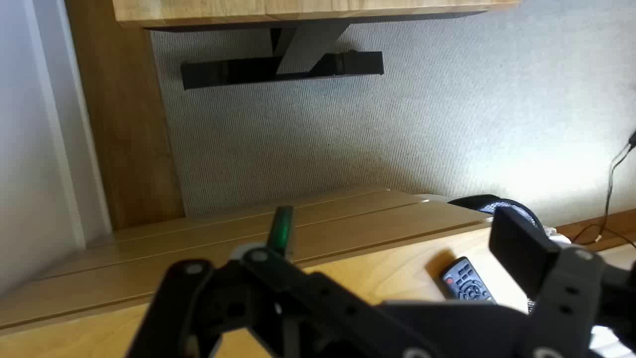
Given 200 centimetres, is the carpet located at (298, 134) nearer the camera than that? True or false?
true
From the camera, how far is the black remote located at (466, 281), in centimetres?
It's 51.7 centimetres away.
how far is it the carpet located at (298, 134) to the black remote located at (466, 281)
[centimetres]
About 81.4 centimetres.
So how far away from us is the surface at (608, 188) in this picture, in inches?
Roughly 58.3 inches from the viewpoint.
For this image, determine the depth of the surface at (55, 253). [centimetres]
It's about 79.8 centimetres away.
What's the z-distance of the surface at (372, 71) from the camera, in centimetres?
I'd estimate 114.3 centimetres.
